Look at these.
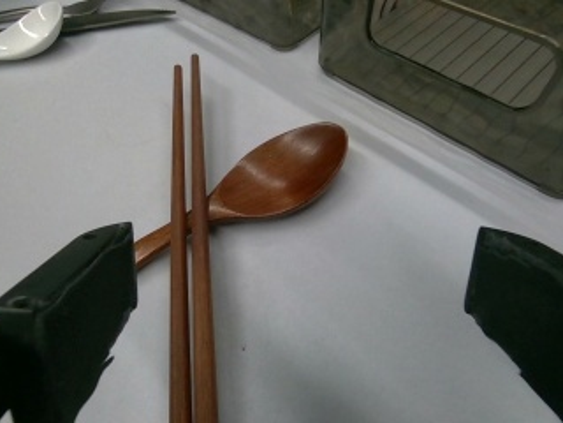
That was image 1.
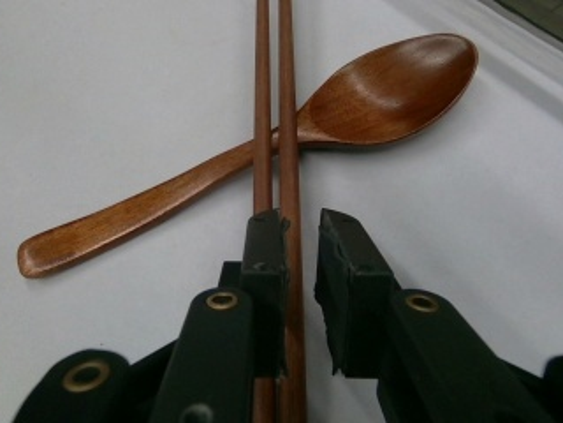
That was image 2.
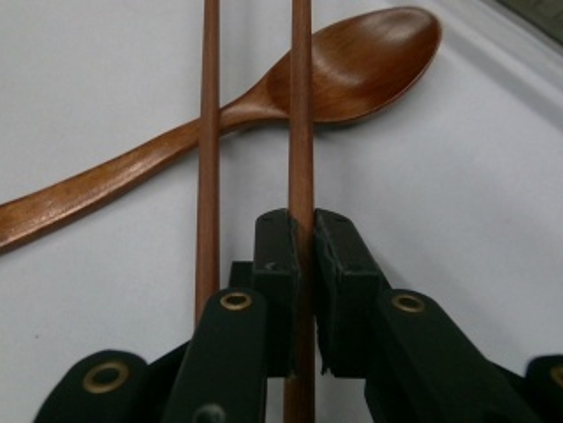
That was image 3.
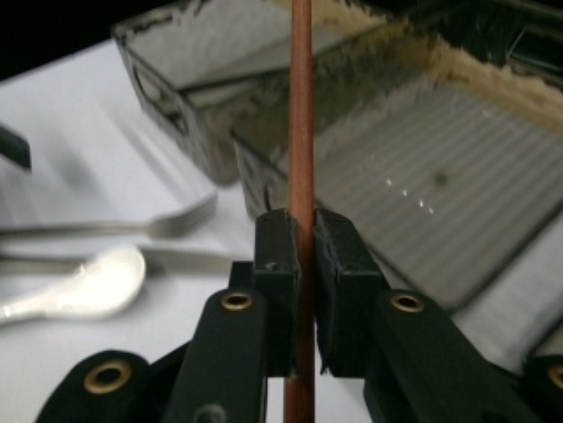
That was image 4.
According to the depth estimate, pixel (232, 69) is 40.4 cm from the camera.
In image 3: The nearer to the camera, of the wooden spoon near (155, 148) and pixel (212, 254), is pixel (212, 254).
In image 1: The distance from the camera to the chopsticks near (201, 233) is 15.5 cm.
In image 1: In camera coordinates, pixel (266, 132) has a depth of 20.7 cm.
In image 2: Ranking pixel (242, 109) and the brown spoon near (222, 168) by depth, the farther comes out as pixel (242, 109).
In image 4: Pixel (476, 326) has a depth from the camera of 22.0 cm.
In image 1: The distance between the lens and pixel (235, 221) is 16.9 cm.
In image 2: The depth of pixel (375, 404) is 11.2 cm.
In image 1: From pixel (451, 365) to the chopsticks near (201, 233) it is 10.4 cm.
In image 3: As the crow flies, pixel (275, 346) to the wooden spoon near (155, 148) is 8.3 cm.
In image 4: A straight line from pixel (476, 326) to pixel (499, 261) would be 5.0 cm long.
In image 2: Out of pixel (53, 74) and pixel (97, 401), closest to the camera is pixel (97, 401).
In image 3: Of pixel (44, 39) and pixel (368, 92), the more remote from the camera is pixel (44, 39).
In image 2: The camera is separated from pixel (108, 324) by 12.6 cm.
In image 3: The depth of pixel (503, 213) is 12.8 cm.
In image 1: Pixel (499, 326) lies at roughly 8.2 cm from the camera.
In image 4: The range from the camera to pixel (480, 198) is 27.9 cm.
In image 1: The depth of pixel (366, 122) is 20.8 cm.
